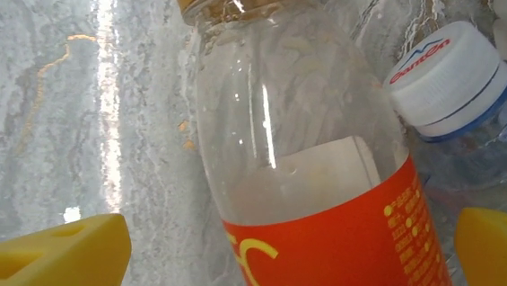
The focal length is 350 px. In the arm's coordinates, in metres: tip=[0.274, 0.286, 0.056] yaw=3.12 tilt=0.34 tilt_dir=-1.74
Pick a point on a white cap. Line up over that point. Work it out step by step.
White cap: at (453, 75)
Spot straight below the gripper: (292, 226)
Offset right in the image ≈ 0.042 m
Offset up in the image ≈ 0.039 m
Image right, in the arm's axes = (cos(yaw), sin(yaw)) = (cos(3.12), sin(3.12)) = (-1.000, 0.022)
Image up, in the arm's axes = (-sin(yaw), cos(yaw)) = (-0.022, -1.000)
Move = offset right × image right + offset up × image up = 0.042 × (-1.000, 0.022) + 0.039 × (-0.022, -1.000) = (-0.043, -0.038) m
New position = tip + move = (0.274, 0.286) + (-0.043, -0.038) = (0.231, 0.248) m
Length of the move = √((-0.043)² + (-0.038)²) = 0.057 m
Lined up before moving (within 0.02 m)? 0.057 ≥ 0.02, so no
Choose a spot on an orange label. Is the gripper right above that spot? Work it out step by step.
Orange label: at (368, 253)
Spot straight below the gripper: (292, 226)
Offset right in the image ≈ 0.017 m
Offset up in the image ≈ -0.001 m
Image right, in the arm's axes = (cos(yaw), sin(yaw)) = (cos(3.12), sin(3.12)) = (-1.000, 0.022)
Image up, in the arm's axes = (-sin(yaw), cos(yaw)) = (-0.022, -1.000)
Move = offset right × image right + offset up × image up = 0.017 × (-1.000, 0.022) + (-0.001) × (-0.022, -1.000) = (-0.017, 0.001) m
New position = tip + move = (0.274, 0.286) + (-0.017, 0.001) = (0.257, 0.287) m
Length of the move = √((-0.017)² + 0.001²) = 0.017 m
Lined up (within 0.02 m)? 0.017 < 0.02, so yes
